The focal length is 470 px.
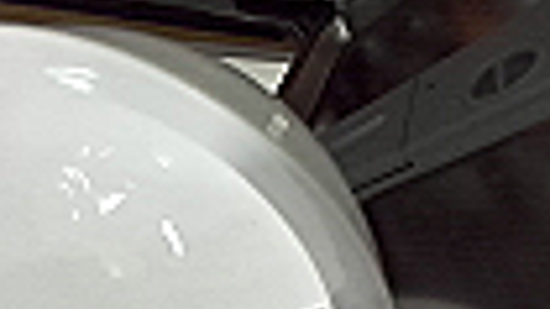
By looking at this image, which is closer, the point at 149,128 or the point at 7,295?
the point at 149,128

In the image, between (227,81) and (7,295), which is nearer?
(227,81)

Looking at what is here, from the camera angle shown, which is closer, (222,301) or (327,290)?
(327,290)

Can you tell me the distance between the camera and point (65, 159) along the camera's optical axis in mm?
156

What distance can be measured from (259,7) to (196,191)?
1.548ft

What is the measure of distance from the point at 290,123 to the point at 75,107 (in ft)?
0.218

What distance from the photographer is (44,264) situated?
0.175m

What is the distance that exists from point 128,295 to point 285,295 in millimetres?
64

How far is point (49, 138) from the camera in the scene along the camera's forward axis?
14.8 centimetres

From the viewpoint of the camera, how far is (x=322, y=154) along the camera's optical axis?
117 mm

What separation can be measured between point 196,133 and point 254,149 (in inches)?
0.54

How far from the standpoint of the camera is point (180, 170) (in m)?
0.149

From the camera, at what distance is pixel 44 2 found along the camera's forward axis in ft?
1.359

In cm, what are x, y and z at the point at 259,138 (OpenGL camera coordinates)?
(-0.3, 0.3, -10.2)

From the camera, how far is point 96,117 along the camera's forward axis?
142 millimetres

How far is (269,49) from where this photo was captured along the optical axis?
57.2 centimetres

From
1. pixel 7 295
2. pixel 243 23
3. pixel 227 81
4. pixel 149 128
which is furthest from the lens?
pixel 243 23

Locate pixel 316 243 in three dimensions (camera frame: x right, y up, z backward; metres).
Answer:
(0.010, -0.020, -0.109)

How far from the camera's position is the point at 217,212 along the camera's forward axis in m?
0.150

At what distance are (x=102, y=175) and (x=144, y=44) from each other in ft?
0.215

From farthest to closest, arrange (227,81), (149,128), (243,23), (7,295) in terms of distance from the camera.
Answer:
(243,23)
(7,295)
(149,128)
(227,81)

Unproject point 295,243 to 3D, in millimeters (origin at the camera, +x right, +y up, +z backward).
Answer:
(6, -23, -126)
